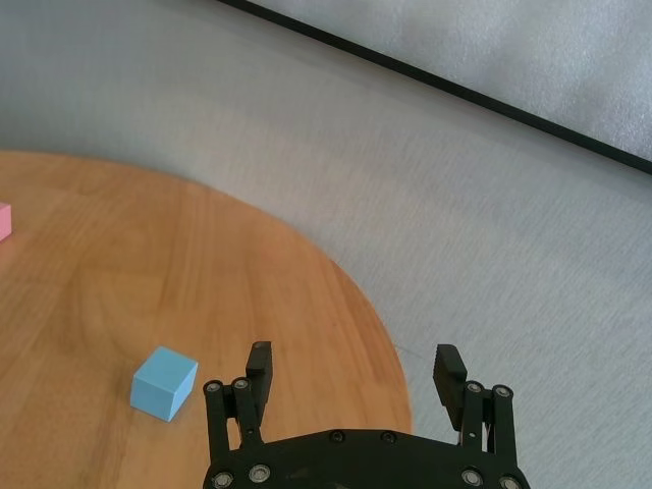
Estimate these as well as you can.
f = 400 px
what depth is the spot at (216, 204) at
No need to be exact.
555 mm.
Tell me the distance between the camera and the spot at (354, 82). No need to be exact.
487 mm.
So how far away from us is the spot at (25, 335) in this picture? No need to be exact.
285 mm.
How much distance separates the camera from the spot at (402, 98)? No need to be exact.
479 mm.
